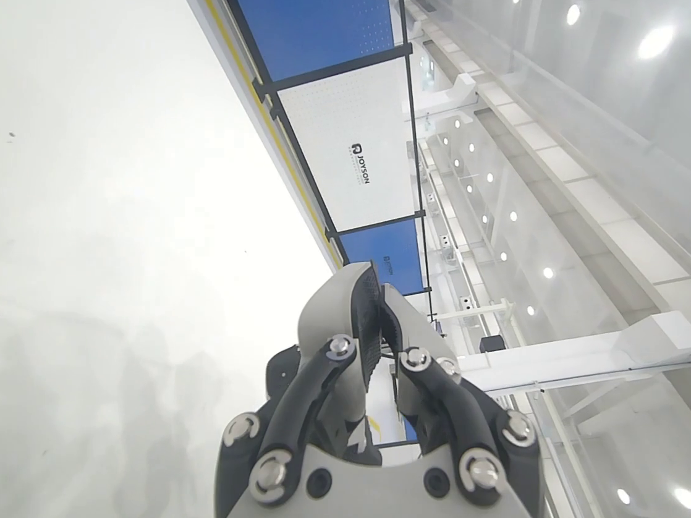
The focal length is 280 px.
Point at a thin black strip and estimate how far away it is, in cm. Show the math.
Position in the image: (400, 52)
Edge pixels: (257, 91), (412, 48)
Span in the image = √((412 - 257)² + (91 - 48)²) = 161 px
Physical span ≈ 103.6 cm
Depth = focal length × physical span / span in the image = 280 × 103.6 / 161 = 180.2 cm
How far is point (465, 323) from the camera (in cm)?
612.4
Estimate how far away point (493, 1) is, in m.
6.102
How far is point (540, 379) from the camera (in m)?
3.642
